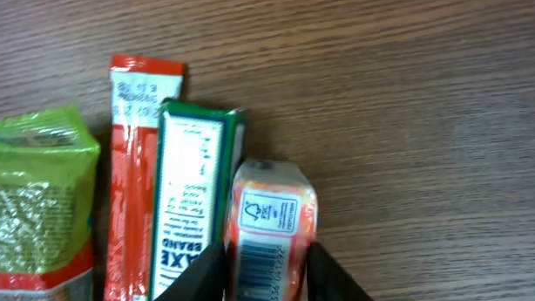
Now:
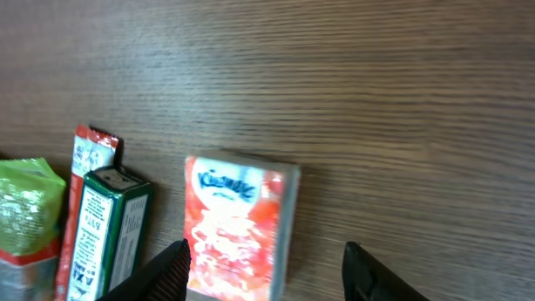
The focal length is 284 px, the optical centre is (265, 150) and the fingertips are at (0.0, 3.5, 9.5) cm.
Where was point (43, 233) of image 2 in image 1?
[75, 231]
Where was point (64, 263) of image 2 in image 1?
[114, 270]
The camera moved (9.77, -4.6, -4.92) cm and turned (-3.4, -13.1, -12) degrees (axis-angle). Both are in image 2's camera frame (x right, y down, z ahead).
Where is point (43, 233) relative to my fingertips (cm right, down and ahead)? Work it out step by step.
In image 1: (75, 231)
Lens distortion: small
Corrected for the turn = (75, 231) rotated by (3.4, 13.1, 12) degrees = (150, 175)
Shift in x = 150 - 43 = 107 px
Pixels from centre = 150 - 265 = -115 px
Depth = (focal length * move right - pixels from centre * move ahead) / shift = (284 * 9.77 - (-115) * (-4.92)) / 107 = (2774.68 - 565.8) / 107 = 2208.88 / 107 = 20.6 cm
Right of the camera ~ -16.4 cm
Down from the camera ~ 6.1 cm
From the fingertips = (right, down, depth) - fingertips = (-16.4, 6.1, 20.6) - (0.0, 3.5, 9.5) = (-16.4, 2.6, 11.1) cm
Is that point where the fingertips would close? no
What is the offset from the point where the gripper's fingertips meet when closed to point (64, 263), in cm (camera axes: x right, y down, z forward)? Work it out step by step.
In image 1: (114, 270)
Lens distortion: small
Corrected for the turn = (114, 270) rotated by (3.4, 13.1, 12) degrees = (174, 217)
Shift in x = 174 - 64 = 110 px
Pixels from centre = 174 - 265 = -91 px
Depth = (focal length * move right - pixels from centre * move ahead) / shift = (284 * 9.77 - (-91) * (-4.92)) / 110 = (2774.68 - 447.72) / 110 = 2326.96 / 110 = 21.2 cm
Right of the camera ~ -15.3 cm
Down from the camera ~ 8.5 cm
From the fingertips = (right, down, depth) - fingertips = (-15.3, 8.5, 21.2) - (0.0, 3.5, 9.5) = (-15.3, 5.0, 11.7) cm
Is that point where the fingertips would close? no
